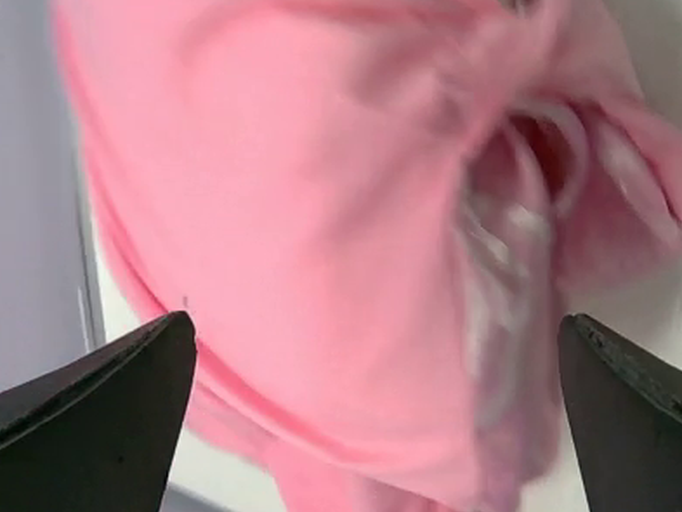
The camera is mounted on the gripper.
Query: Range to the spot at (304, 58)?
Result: 25.3 centimetres
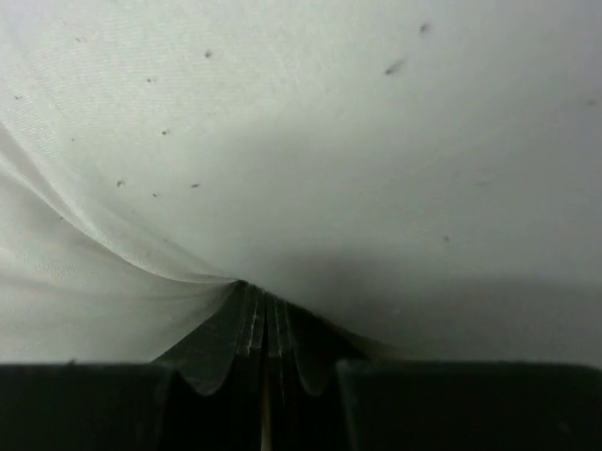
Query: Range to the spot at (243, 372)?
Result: 7.7 centimetres
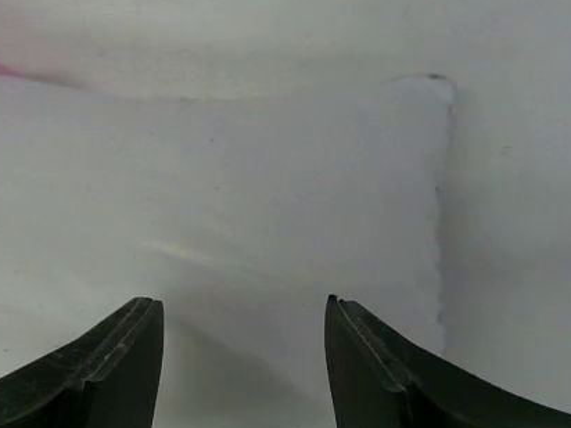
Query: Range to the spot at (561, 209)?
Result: 31.8 centimetres
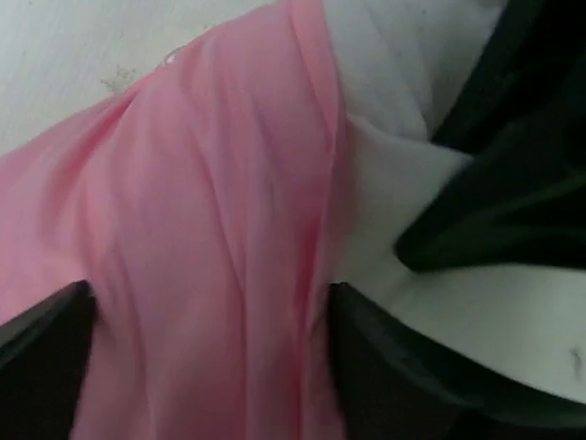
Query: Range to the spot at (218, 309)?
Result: 13.5 centimetres
